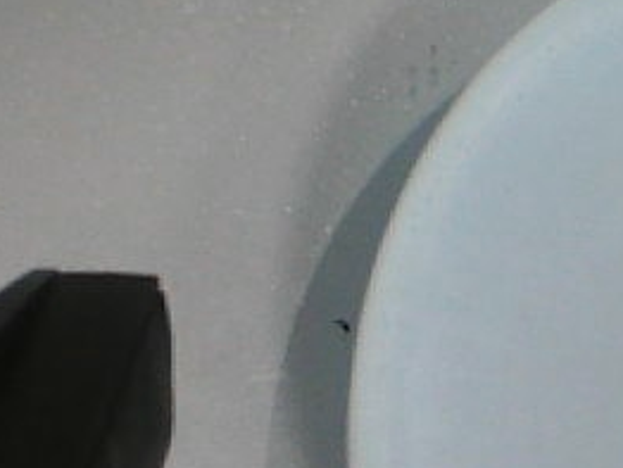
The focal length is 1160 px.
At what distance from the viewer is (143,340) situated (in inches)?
4.15

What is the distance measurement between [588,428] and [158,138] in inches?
3.96

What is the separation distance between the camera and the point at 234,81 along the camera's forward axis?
21.3 cm

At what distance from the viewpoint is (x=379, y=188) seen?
219mm

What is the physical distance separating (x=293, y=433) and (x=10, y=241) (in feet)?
0.198

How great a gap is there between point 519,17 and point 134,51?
74 millimetres

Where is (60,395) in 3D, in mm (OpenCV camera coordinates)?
(-20, 12, 97)

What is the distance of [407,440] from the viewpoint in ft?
0.733

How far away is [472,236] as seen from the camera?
0.222m

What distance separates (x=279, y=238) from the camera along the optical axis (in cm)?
21.6

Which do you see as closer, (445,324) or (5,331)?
(5,331)

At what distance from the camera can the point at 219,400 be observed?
21.6 cm

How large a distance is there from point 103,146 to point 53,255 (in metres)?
0.020

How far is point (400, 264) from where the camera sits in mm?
213

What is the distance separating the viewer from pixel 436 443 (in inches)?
8.84

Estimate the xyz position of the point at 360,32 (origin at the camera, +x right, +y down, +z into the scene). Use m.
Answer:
(0.009, -0.038, 0.217)

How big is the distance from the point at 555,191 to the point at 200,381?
0.249 feet

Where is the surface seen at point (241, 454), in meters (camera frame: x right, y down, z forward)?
(-0.012, 0.039, 0.217)

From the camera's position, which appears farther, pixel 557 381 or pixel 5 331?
pixel 557 381

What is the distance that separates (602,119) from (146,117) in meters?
0.089
